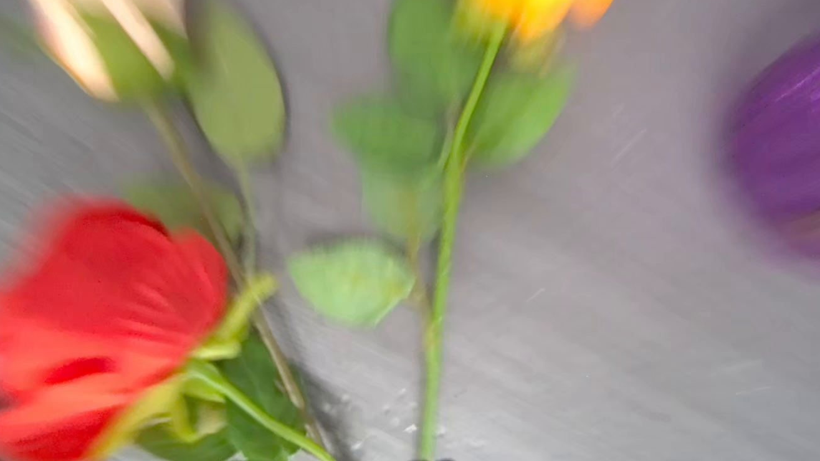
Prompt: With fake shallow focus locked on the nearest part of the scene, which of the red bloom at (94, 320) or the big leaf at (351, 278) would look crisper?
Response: the red bloom

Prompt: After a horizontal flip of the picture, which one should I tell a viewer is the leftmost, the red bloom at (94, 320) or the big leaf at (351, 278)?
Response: the big leaf

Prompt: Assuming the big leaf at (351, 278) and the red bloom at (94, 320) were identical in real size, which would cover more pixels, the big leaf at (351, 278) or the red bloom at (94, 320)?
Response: the red bloom

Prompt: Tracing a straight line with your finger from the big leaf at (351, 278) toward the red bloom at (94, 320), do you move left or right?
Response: left

